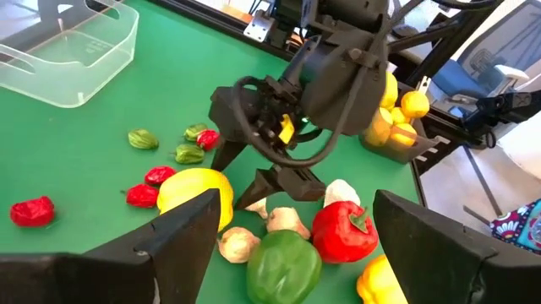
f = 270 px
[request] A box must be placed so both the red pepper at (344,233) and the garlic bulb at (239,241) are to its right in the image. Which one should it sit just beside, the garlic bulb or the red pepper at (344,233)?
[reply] The garlic bulb
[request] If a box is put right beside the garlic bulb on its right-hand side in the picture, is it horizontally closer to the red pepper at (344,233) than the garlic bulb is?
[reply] Yes
